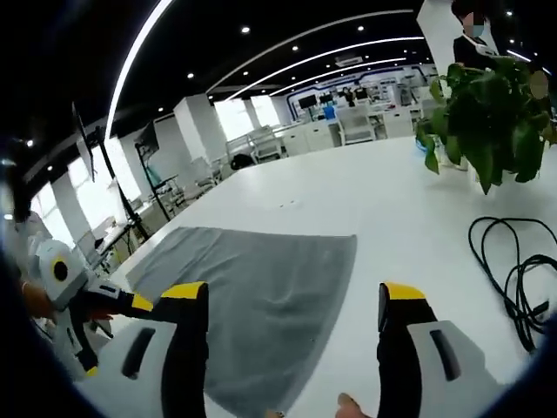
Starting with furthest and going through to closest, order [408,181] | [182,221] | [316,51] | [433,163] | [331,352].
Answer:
[316,51]
[182,221]
[408,181]
[433,163]
[331,352]

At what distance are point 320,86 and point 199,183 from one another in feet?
16.973

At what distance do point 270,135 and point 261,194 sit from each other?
2556 mm

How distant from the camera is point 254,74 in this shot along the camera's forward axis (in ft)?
14.539

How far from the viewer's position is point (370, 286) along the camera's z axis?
0.716 feet

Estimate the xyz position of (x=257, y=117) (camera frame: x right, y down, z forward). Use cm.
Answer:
(-101.0, -280.9, 558.1)

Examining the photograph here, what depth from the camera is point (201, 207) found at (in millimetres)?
822

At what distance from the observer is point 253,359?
0.552ft

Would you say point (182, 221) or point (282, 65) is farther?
point (282, 65)

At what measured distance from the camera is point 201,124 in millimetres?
3996

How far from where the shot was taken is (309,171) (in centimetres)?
73.0

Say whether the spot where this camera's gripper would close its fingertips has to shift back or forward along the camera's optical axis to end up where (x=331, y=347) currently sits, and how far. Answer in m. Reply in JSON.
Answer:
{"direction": "forward", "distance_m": 0.033}

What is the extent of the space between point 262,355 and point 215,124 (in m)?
5.125

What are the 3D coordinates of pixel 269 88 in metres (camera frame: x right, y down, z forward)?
(-0.654, -4.060, 5.609)

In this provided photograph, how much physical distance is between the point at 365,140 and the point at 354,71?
484.9 centimetres

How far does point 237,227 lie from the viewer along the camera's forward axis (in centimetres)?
50.9

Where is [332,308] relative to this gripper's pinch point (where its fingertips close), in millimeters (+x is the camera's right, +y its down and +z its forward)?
(48, 83, 81)

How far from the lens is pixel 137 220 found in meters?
0.829

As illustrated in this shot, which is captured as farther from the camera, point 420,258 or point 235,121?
point 235,121

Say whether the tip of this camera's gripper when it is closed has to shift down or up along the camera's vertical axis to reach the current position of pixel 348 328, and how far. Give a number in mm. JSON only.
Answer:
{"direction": "down", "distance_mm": 95}

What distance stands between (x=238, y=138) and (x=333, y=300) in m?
3.299

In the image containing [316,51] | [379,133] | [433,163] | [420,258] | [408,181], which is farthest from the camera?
[316,51]

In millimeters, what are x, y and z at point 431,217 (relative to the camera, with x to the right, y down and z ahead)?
(272, 27, 273)

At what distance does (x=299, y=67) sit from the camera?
4929mm

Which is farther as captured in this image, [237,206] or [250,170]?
[250,170]

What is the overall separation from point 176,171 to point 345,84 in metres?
6.153

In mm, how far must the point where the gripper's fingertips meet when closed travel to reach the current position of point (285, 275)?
177
